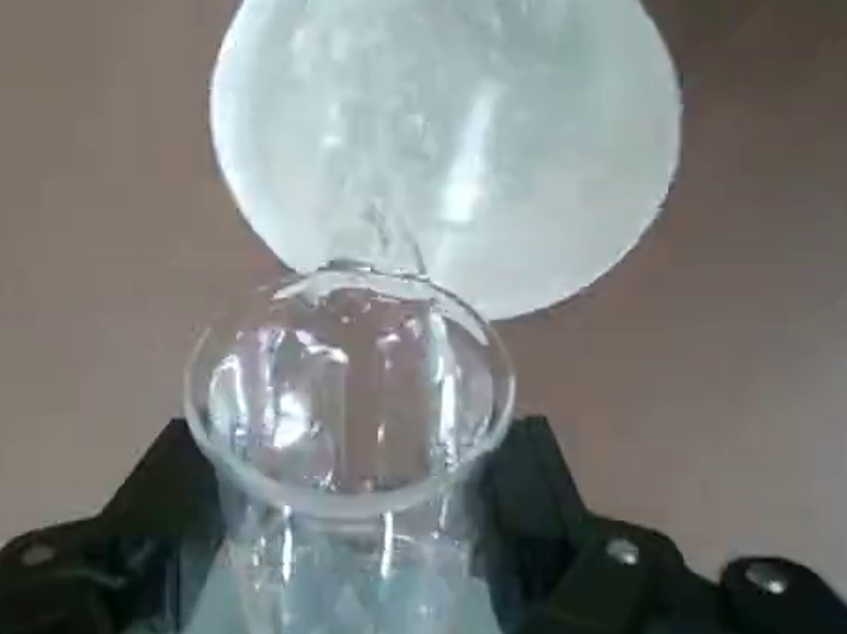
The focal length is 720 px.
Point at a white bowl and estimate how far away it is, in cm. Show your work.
Pixel: (440, 77)
Edge pixels: (222, 47), (675, 160)
Size in the image = √((675 − 222)² + (160 − 47)²) = 467 px
Physical size ≈ 11.4 cm
Depth = focal length × physical size ÷ size in the image = 720 × 11.4 ÷ 467 = 17.6 cm
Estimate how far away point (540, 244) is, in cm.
20.2
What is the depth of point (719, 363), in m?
0.272
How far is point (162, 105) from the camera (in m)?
0.238
